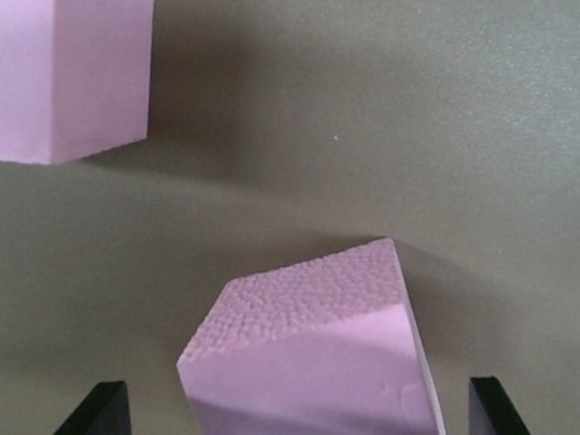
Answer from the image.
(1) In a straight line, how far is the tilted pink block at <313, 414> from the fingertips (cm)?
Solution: 2.3 centimetres
